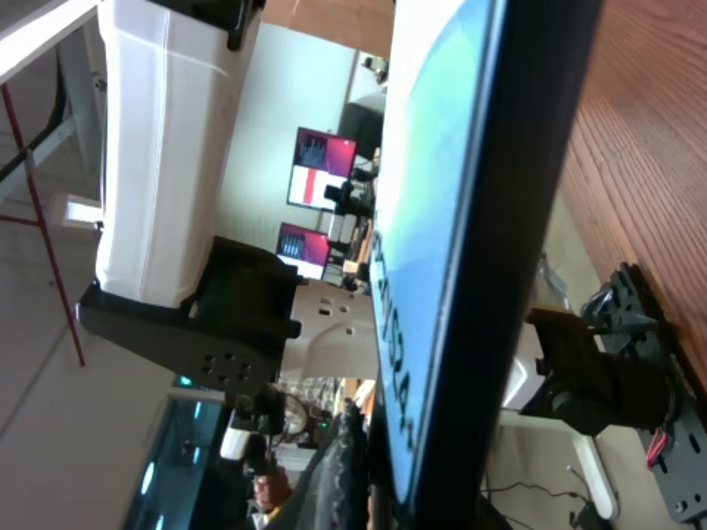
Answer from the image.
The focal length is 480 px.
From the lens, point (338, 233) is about 3.1 metres away.
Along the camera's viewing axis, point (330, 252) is 3.3 metres out.
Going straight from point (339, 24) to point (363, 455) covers 0.8 metres.
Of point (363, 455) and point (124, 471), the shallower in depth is point (363, 455).
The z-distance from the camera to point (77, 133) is 3.8 metres.
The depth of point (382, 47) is 0.8 metres.
